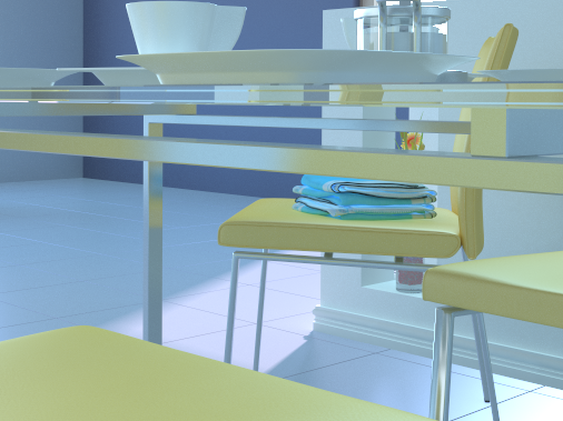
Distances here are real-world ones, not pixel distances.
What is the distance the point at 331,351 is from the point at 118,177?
4593 millimetres

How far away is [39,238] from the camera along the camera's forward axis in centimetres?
401

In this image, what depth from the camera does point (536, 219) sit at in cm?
207

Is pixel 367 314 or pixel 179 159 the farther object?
pixel 367 314

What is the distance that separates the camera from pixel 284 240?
161 centimetres

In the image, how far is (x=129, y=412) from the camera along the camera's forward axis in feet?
2.13

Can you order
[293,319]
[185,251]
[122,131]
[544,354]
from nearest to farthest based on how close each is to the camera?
[544,354] → [293,319] → [185,251] → [122,131]

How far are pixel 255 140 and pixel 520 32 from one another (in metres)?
3.75

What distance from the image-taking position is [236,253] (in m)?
1.62

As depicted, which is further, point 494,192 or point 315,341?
point 315,341

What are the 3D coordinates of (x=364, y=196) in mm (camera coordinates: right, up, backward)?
(138, 25, -1668)

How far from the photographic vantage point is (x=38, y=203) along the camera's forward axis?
5.29 meters

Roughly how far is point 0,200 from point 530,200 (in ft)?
12.9

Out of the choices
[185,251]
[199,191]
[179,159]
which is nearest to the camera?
[179,159]

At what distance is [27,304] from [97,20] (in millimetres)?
4353

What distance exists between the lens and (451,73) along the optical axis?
2.94 ft

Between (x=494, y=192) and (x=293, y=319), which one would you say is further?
(x=293, y=319)

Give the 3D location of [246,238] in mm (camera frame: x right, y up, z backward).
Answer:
(-58, -45, -1613)

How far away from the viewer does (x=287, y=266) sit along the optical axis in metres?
3.45

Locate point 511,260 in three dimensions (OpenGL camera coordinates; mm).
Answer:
(283, -60, -1255)

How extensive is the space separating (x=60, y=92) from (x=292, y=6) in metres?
4.91

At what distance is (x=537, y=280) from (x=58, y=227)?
3.47m

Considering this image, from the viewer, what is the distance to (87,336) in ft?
2.71
